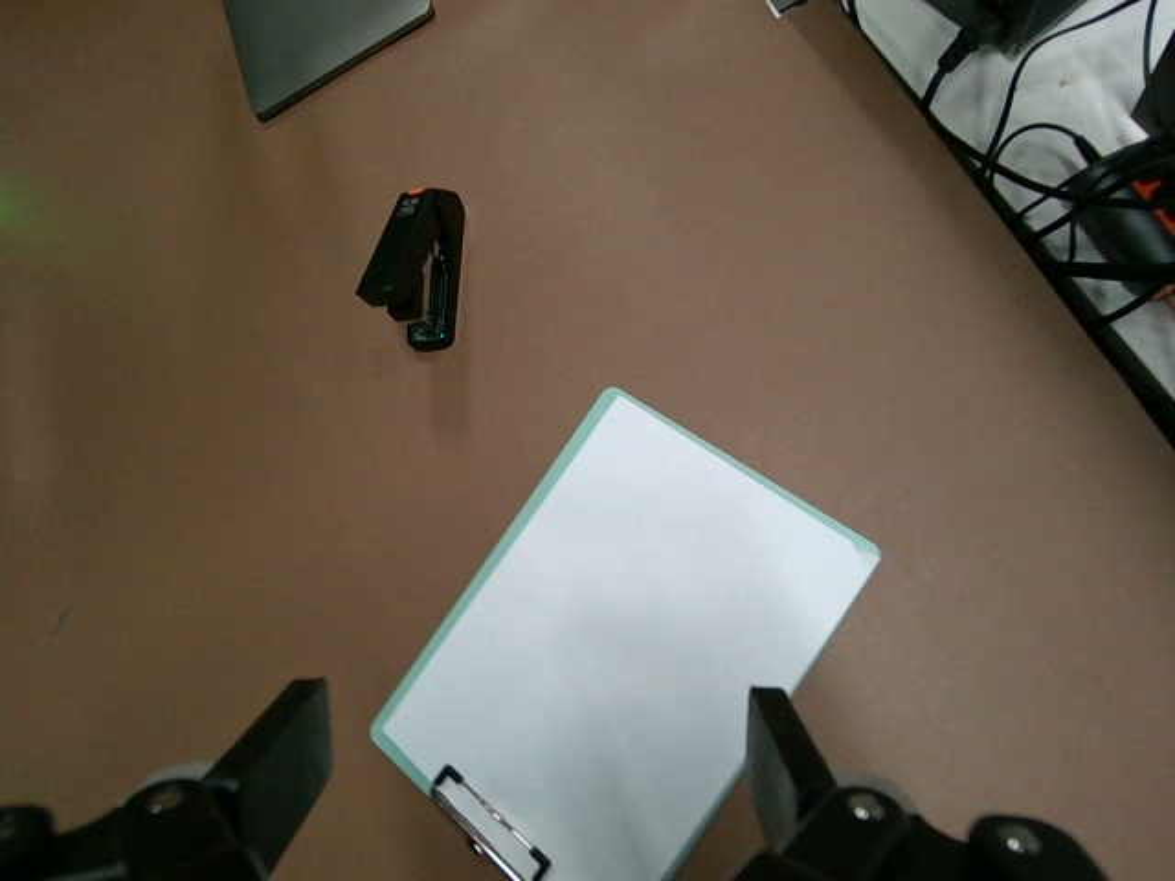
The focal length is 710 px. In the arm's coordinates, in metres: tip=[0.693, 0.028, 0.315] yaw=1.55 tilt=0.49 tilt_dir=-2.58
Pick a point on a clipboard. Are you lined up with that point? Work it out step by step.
Clipboard: at (570, 714)
Spot straight below the gripper: (712, 671)
Offset right in the picture: about -0.095 m
Offset up in the picture: about -0.027 m
Picture right, in the arm's axes = (cos(yaw), sin(yaw)) = (cos(1.55), sin(1.55)) = (0.021, 1.000)
Picture up, in the arm's axes = (-sin(yaw), cos(yaw)) = (-1.000, 0.021)
Move = offset right * picture right + offset up * picture up = -0.095 * (0.021, 1.000) + (-0.027) * (-1.000, 0.021) = (0.025, -0.096) m
Target = tip + move = (0.693, 0.028) + (0.025, -0.096) = (0.718, -0.068) m
Length of the move = sqrt(0.025^2 + (-0.096)^2) = 0.099 m
Lined up (within 0.02 m)? 0.099 >= 0.02, so no
